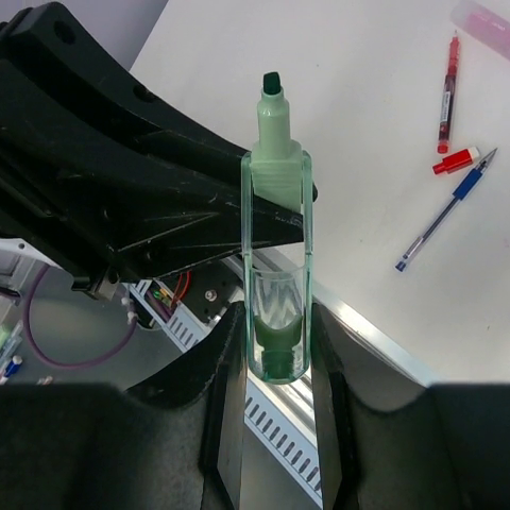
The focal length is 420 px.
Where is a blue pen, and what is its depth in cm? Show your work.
Location: (475, 174)
Endpoints: (398, 270), (496, 147)
Apparent span = sqrt((496 - 398)**2 + (270 - 147)**2) = 157 px
Actual span ~ 13.9 cm
Distance = focal length * actual span / apparent span = 420 * 13.9 / 157 = 37.2 cm
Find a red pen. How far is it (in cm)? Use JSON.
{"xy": [454, 53], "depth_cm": 39.6}
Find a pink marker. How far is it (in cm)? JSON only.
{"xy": [479, 21], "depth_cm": 38.5}
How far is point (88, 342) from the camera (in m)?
0.587
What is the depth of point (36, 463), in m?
0.031
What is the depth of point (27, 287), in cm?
67.8
